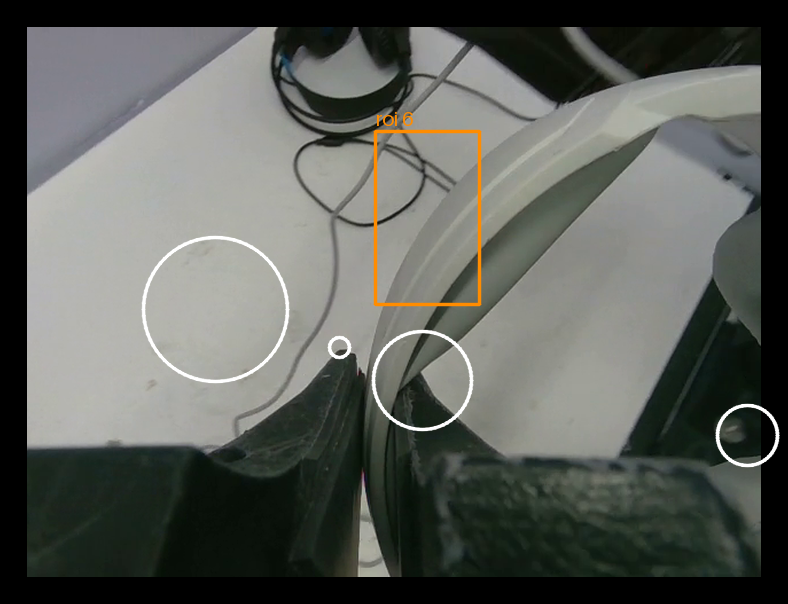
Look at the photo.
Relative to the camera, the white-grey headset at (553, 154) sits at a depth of 9.9 centimeters.
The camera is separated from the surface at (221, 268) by 55.5 centimeters.
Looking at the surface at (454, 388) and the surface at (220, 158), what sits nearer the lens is the surface at (454, 388).
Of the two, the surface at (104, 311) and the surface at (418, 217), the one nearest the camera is the surface at (104, 311).
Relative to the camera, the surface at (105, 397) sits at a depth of 48.6 centimeters.
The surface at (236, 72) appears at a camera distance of 67.9 centimeters.
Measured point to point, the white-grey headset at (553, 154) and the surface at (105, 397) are 51.6 centimeters apart.
